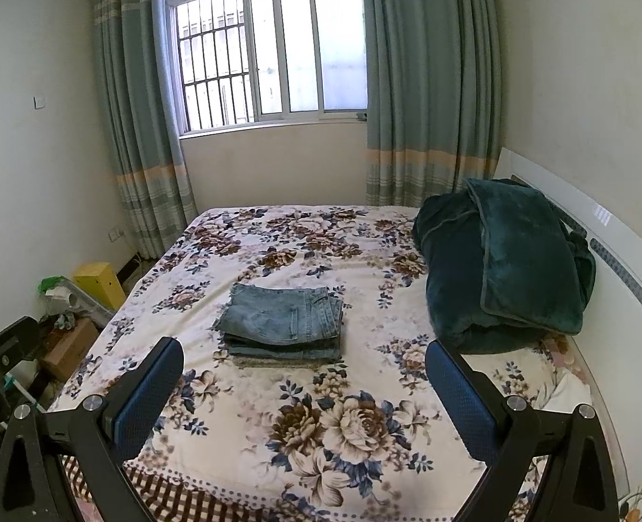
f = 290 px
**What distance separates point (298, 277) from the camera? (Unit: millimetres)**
Its depth is about 1168 mm.

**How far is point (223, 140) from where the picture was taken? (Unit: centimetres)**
Its depth is about 176 cm.

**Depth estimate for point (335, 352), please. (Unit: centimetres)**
It's about 79 cm away.

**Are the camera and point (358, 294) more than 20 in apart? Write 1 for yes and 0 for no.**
1

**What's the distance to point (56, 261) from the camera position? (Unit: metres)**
Its depth is about 1.33 m.

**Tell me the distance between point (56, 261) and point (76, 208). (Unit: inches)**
Looks like 16 in.

